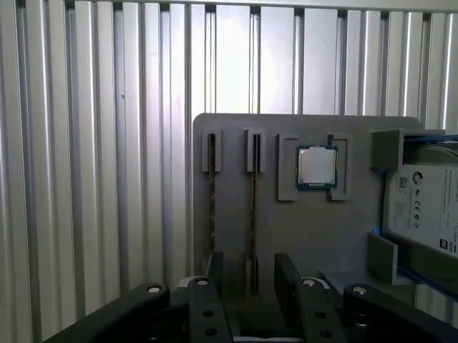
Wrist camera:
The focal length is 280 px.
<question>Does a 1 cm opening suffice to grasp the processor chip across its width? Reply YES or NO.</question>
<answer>NO</answer>
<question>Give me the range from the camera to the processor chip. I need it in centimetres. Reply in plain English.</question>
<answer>Approximately 23.9 cm.</answer>
